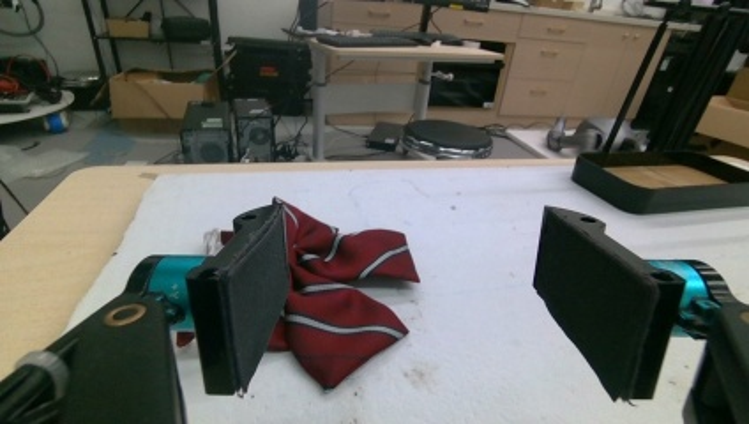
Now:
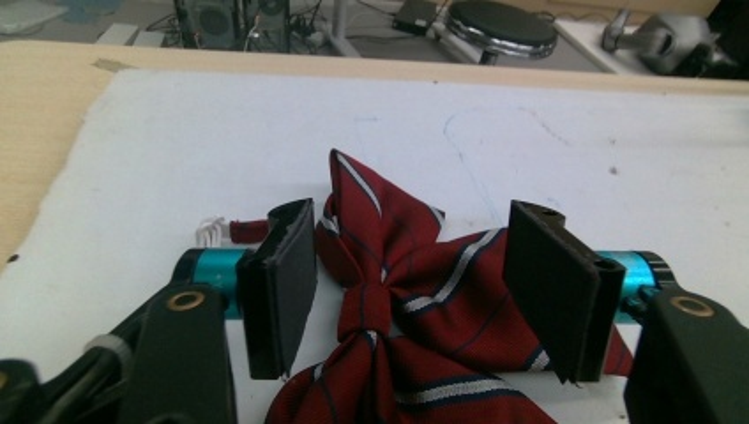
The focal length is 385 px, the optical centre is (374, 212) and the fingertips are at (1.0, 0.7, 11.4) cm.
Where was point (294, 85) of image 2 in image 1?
[261, 178]
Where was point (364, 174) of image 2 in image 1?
[292, 209]
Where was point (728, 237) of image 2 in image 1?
[511, 235]
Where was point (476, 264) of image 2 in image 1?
[343, 243]
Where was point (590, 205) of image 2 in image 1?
[430, 224]
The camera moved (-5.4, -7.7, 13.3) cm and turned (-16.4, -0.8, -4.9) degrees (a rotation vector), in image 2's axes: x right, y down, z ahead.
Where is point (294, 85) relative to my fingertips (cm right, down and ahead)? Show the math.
Match in image 1: (261, 178)
Lens distortion: small
With the camera's turn undone = (261, 178) rotated by (16.4, 0.8, 4.9) degrees = (267, 51)
Parallax in y = 51 - 85 = -34 px
Pixels from centre = 51 - 212 = -161 px
Depth = (focal length * move down - pixels from centre * move ahead) / parallax = (385 * (-7.7) - (-161) * 13.3) / (-34) = (-2964.5 - (-2141.3)) / (-34) = -823.2 / (-34) = 24.2 cm
Right of the camera = (x - centre x) * depth / focal length = (294 - 374) * 24.2 / 385 = -5.0 cm
Down from the camera = (y - centre y) * depth / focal length = (85 - 212) * 24.2 / 385 = -8.0 cm
Offset = (right, down, depth) - fingertips = (-5.0, -8.0, 24.2) - (1.0, 0.7, 11.4) = (-6.0, -8.7, 12.8) cm
Would the fingertips close on that exact spot? no
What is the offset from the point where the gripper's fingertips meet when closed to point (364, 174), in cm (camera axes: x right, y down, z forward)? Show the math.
Match in image 1: (292, 209)
Lens distortion: small
With the camera's turn undone = (292, 209) rotated by (16.4, 0.8, 4.9) degrees = (299, 88)
Parallax in y = 88 - 174 = -86 px
Pixels from centre = 88 - 212 = -124 px
Depth = (focal length * move down - pixels from centre * move ahead) / parallax = (385 * (-7.7) - (-124) * 13.3) / (-86) = (-2964.5 - (-1649.2)) / (-86) = -1315.3 / (-86) = 15.3 cm
Right of the camera = (x - centre x) * depth / focal length = (364 - 374) * 15.3 / 385 = -0.4 cm
Down from the camera = (y - centre y) * depth / focal length = (174 - 212) * 15.3 / 385 = -1.5 cm
Offset = (right, down, depth) - fingertips = (-0.4, -1.5, 15.3) - (1.0, 0.7, 11.4) = (-1.4, -2.2, 3.9) cm
Would the fingertips close on that exact spot? no
